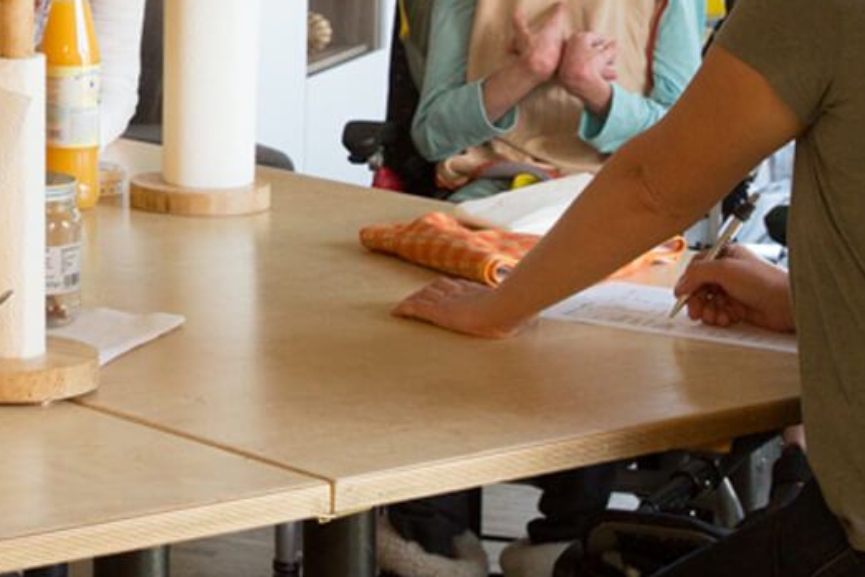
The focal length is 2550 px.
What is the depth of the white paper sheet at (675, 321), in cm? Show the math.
Edges: (547, 309), (797, 346)
True size ≈ 23.2 cm
Size in the image = √((797 - 547)² + (346 - 309)²) = 253 px
Depth = focal length × true size / size in the image = 2550 × 23.2 / 253 = 233.8 cm
